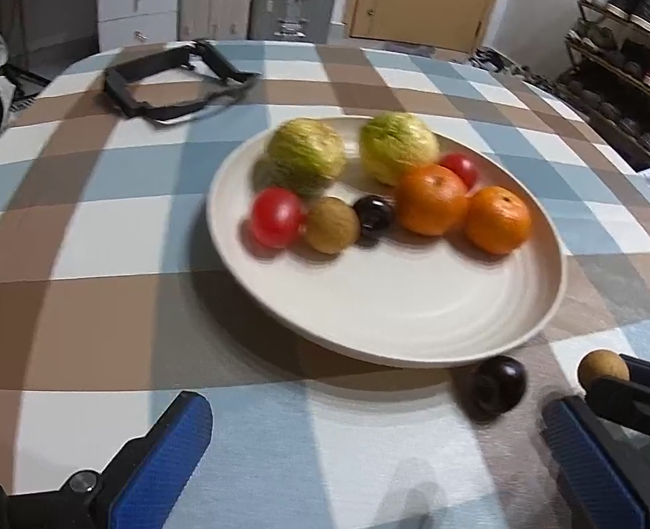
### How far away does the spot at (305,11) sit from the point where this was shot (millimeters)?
1453 millimeters.

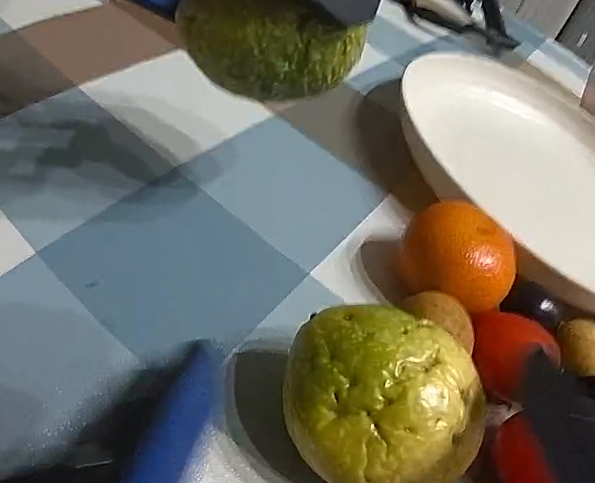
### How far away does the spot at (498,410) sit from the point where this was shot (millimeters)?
157 millimeters.

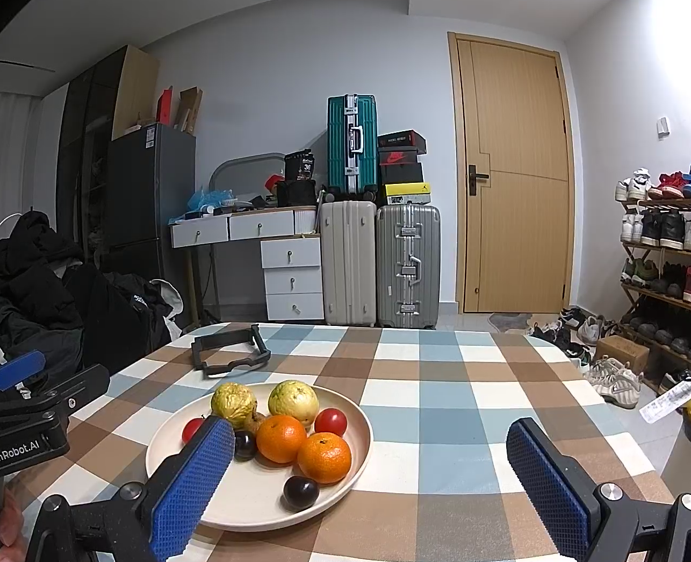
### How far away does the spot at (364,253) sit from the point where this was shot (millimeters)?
1799 millimeters.

